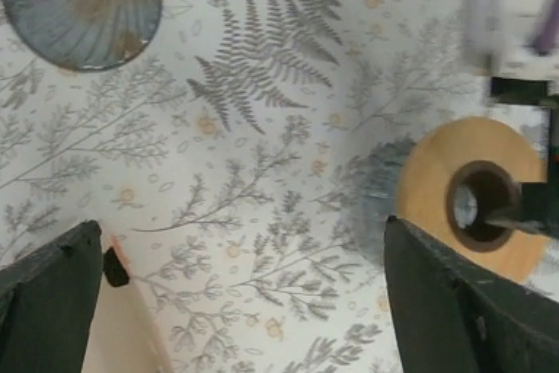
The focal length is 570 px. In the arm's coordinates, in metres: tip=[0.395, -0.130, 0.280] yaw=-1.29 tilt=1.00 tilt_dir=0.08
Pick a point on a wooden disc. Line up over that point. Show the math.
Wooden disc: at (470, 144)
Going straight down, the gripper lands at: (131, 229)
Error right in the image ≈ 0.209 m
Error up in the image ≈ 0.055 m
Image right, in the arm's axes = (cos(yaw), sin(yaw)) = (cos(-1.29), sin(-1.29)) = (0.277, -0.961)
Image up, in the arm's axes = (-sin(yaw), cos(yaw)) = (0.961, 0.277)
Move = error right · image right + error up · image up = 0.209 · (0.277, -0.961) + 0.055 · (0.961, 0.277) = (0.111, -0.186) m
New position = tip + move = (0.395, -0.130) + (0.111, -0.186) = (0.506, -0.316) m
Distance to move = √(0.111² + (-0.186)²) = 0.217 m
Lined up before the move (within 0.02 m)? 0.217 ≥ 0.02, so no
